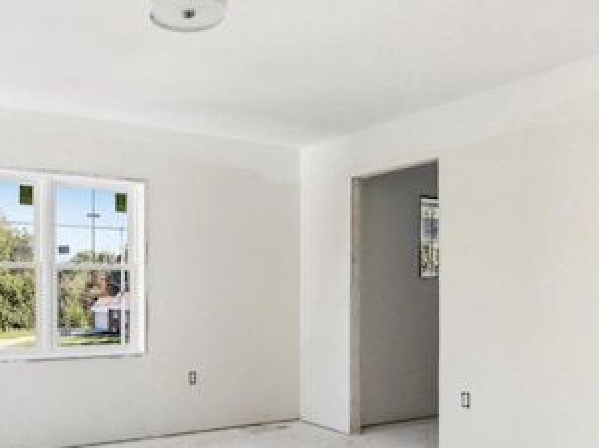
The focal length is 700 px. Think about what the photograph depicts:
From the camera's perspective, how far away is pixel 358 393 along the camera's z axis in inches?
216

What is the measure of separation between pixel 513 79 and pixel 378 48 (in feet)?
3.37

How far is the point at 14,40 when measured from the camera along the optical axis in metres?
3.36

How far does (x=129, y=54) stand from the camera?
3.65 m

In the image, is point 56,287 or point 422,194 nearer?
point 56,287

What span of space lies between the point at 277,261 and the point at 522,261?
85.3 inches

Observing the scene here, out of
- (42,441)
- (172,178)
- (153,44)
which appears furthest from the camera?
(172,178)

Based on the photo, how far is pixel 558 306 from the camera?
13.2 ft

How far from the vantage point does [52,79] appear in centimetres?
400

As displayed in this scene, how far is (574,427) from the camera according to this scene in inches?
153

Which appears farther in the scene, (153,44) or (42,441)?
(42,441)

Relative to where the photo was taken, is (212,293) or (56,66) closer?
(56,66)

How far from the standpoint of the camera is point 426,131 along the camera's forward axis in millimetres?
4903

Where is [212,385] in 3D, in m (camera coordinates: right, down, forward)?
(-0.69, 1.28, 5.36)

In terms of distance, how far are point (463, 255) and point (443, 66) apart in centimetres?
123

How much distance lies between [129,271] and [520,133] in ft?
9.31

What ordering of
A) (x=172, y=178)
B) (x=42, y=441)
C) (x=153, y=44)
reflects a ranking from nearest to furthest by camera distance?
(x=153, y=44)
(x=42, y=441)
(x=172, y=178)

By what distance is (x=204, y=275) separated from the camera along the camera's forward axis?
5.39 meters

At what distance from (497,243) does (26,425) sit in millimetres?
3246

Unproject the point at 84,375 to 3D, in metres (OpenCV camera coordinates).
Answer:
(-1.53, 1.08, 4.71)

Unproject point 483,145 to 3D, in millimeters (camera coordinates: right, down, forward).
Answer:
(1099, -471, 4507)

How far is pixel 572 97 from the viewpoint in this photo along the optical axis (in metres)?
4.05

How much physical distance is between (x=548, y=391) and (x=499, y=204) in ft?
3.69
